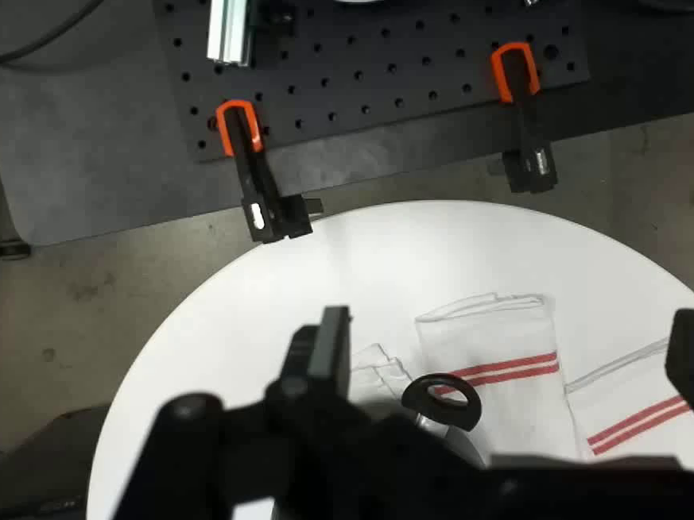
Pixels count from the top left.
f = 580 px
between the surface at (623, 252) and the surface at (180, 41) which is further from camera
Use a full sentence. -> Of the surface at (623, 252) and the surface at (180, 41), the one farther from the camera is the surface at (623, 252).
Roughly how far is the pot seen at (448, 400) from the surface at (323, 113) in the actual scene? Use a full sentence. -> The pot seen at (448, 400) and the surface at (323, 113) sit about 0.314 m from each other.
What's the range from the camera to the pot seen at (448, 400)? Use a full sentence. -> Looking through the camera, the pot seen at (448, 400) is about 0.599 m away.
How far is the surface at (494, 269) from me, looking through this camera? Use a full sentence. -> Relative to the camera, the surface at (494, 269) sits at a depth of 0.677 m.
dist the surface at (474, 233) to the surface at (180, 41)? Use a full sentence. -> The actual distance between the surface at (474, 233) and the surface at (180, 41) is close to 0.367 m.
